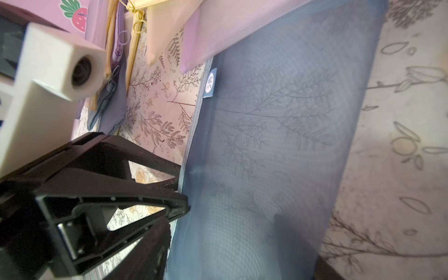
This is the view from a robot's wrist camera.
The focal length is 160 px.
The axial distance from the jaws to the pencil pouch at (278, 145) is 0.030 meters.
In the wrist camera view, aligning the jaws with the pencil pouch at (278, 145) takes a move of 0.038 meters right and 0.037 meters up.
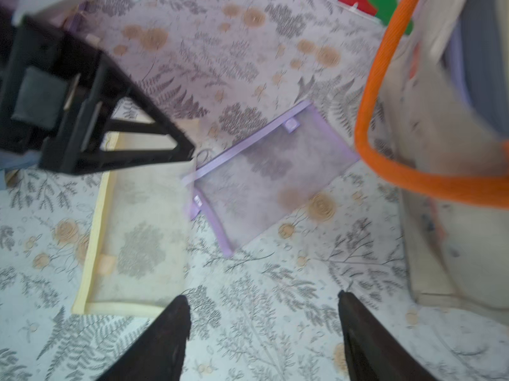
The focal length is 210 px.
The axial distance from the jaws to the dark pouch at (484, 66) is 0.133 meters.
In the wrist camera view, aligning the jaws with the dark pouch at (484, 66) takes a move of 0.176 meters right and 0.092 meters up.
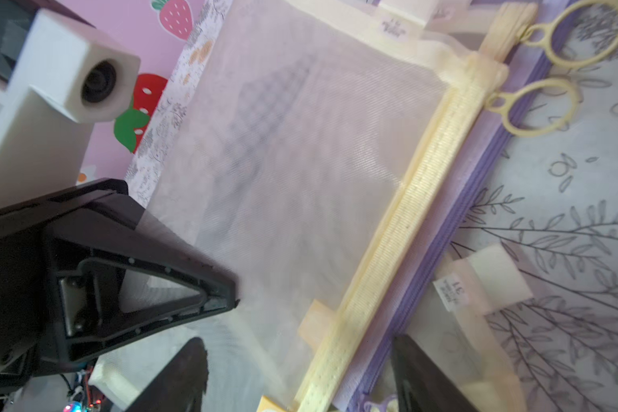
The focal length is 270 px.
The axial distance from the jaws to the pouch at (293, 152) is 0.058 meters.
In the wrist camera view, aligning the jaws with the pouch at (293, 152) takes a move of 0.003 meters left and 0.051 meters up.
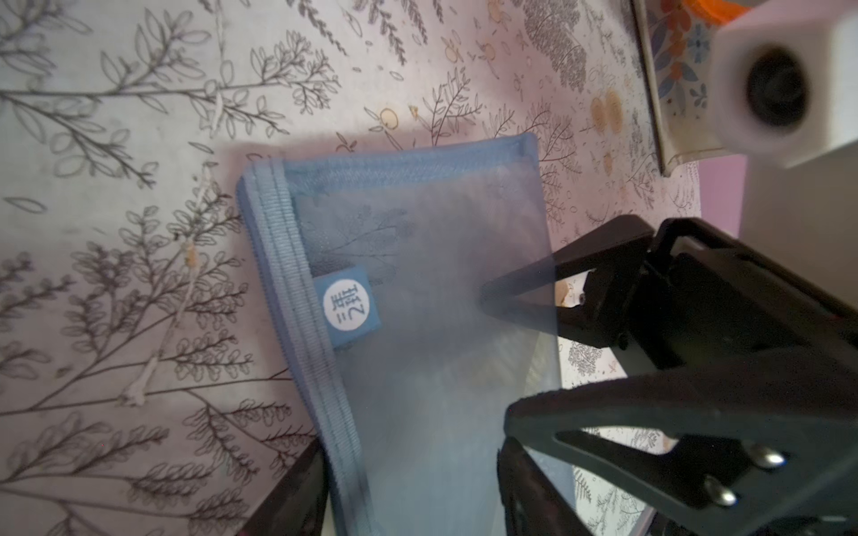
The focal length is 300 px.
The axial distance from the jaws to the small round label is 0.026 meters.
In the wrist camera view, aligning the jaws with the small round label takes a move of 0.024 meters left and 0.032 meters up.
